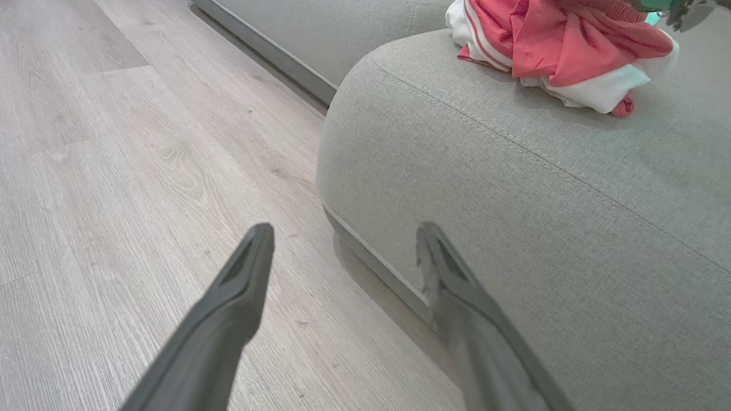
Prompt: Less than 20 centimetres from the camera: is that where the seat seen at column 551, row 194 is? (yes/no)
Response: No

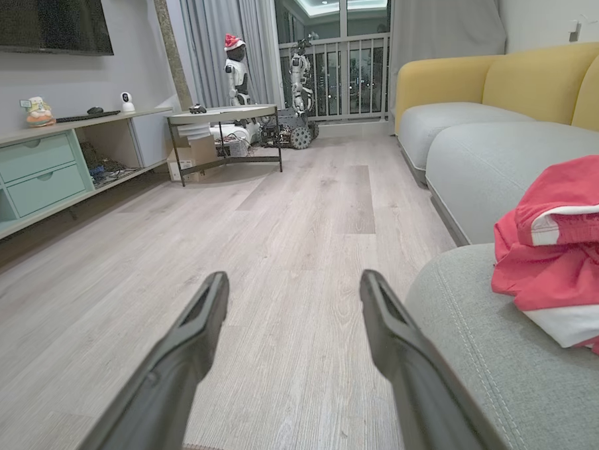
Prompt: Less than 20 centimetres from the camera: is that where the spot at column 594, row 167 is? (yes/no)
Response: No

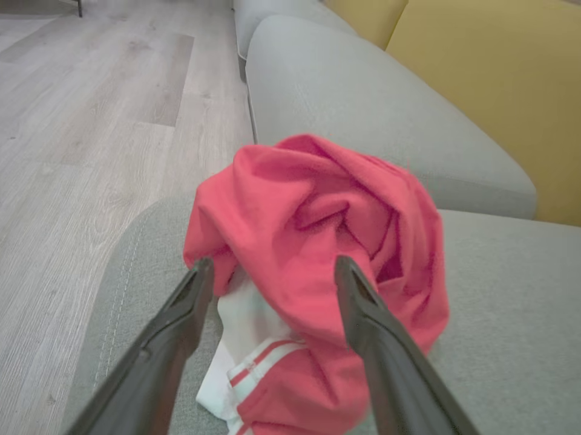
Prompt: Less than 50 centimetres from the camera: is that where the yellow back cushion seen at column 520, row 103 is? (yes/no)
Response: No

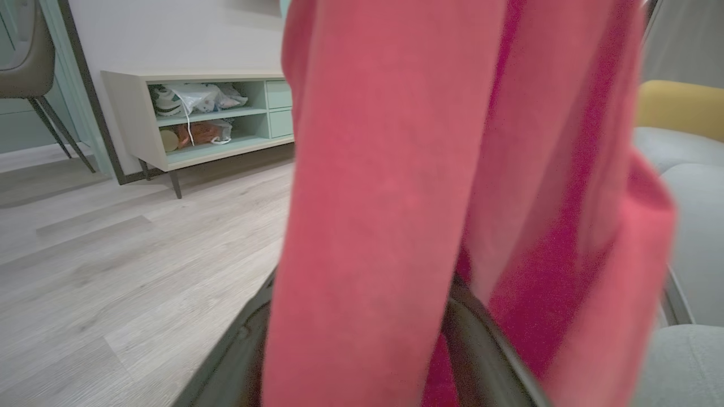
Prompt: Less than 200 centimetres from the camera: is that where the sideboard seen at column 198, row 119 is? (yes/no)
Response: Yes

